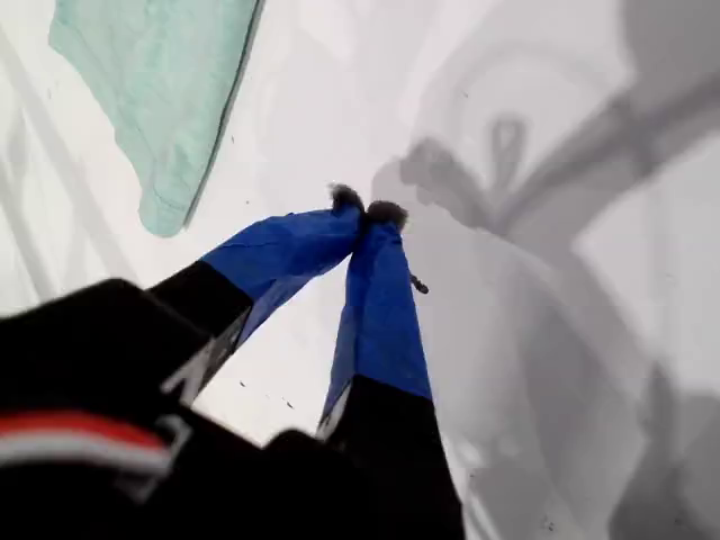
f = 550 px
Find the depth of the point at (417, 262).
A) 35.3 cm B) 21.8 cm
B)
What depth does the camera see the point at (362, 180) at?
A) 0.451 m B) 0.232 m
B)
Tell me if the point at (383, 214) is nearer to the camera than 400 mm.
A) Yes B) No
A)
